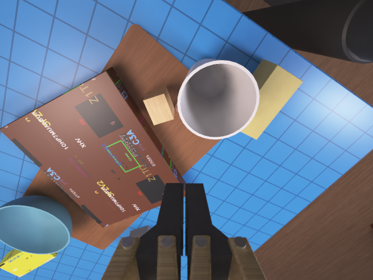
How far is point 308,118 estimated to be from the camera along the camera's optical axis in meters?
0.340

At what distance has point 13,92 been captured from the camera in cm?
30.8

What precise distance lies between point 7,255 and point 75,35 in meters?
0.539

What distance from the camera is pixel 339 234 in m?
1.775

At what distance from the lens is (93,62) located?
0.950ft

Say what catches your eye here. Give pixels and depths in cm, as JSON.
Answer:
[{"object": "box", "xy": [97, 149], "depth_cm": 32.4}, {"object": "cup", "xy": [218, 98], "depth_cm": 30.0}, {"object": "bowl", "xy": [34, 225], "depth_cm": 42.9}, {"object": "block", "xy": [159, 105], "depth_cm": 27.9}]

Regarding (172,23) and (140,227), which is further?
(140,227)

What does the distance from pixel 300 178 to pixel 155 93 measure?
0.326 m

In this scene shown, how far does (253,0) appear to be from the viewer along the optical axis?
0.927 m

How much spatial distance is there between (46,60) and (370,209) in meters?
2.234

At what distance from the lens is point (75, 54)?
0.284 metres

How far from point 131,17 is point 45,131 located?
0.206 meters

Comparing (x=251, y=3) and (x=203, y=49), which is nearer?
(x=203, y=49)

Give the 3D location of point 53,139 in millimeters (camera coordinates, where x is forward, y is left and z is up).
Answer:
(313, 203, 0)

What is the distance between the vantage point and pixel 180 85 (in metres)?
0.306

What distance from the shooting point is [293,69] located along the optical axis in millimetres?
301

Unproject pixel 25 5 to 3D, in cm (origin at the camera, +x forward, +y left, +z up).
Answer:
(25.5, 20.1, 16.7)

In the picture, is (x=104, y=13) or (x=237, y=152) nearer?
(x=104, y=13)
